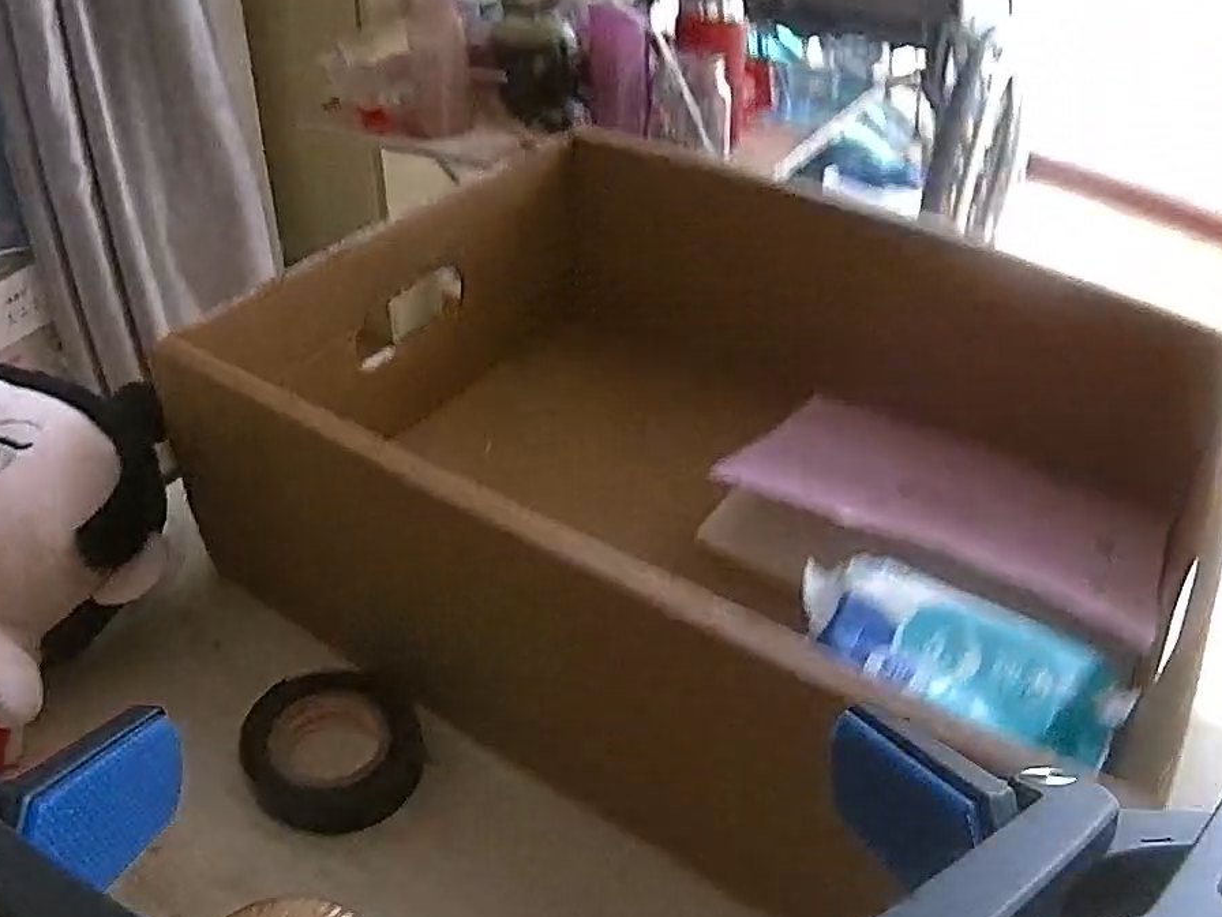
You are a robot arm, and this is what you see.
Image-space vertical direction needed to move the pink-covered notepad onto the black tape roll: up or down?
Answer:
down
Is the black tape roll thinner than 1.4 in in width?
Answer:
no
Horizontal direction for moving the cardboard box at (535, 576) to the black tape roll? (left/right)
Answer:
left
Moving the cardboard box at (535, 576) toward the black tape roll: up or down, as seen in the picture?
Answer:
down
